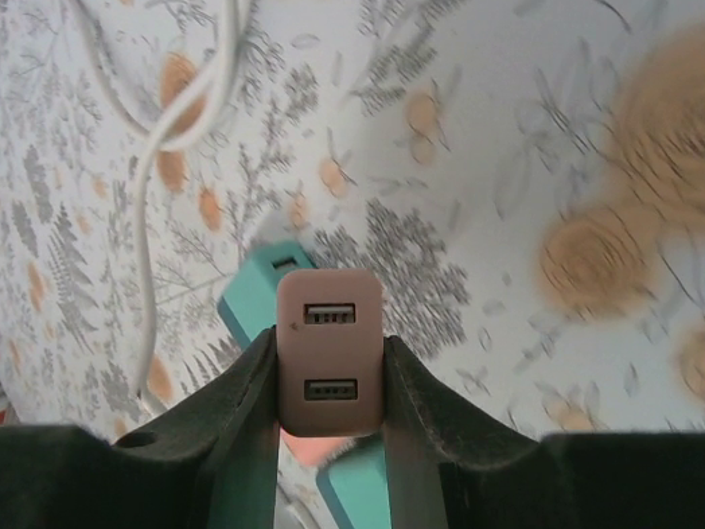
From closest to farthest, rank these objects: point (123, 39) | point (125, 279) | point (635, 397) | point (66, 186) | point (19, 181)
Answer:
point (635, 397)
point (123, 39)
point (125, 279)
point (66, 186)
point (19, 181)

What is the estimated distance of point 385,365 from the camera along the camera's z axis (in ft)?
0.399

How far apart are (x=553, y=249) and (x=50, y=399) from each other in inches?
27.72

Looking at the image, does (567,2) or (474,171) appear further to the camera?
(474,171)

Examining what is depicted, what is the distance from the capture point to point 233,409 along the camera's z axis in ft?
0.289

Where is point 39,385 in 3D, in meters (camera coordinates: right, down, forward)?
(-0.416, 0.161, 0.685)

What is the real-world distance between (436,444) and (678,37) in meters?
0.106

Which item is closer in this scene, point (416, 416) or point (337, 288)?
point (416, 416)

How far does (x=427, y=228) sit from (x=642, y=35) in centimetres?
8.1

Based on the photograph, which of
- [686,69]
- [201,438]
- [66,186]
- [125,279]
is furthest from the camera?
[66,186]

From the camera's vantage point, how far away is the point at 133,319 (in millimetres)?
384

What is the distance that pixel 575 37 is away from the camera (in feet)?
0.431

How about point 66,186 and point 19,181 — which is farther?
point 19,181

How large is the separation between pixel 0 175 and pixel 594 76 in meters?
0.563

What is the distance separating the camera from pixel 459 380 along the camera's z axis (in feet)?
0.617

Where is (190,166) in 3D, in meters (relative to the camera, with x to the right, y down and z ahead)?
(-0.083, -0.050, 0.270)

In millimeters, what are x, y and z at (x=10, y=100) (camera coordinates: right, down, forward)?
(-284, -136, 432)

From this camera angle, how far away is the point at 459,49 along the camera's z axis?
15.3cm

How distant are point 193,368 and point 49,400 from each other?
457mm

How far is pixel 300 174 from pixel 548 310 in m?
0.109

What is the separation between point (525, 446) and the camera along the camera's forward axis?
0.072m

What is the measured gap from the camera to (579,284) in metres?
0.149

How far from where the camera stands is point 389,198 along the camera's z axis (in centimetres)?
18.6
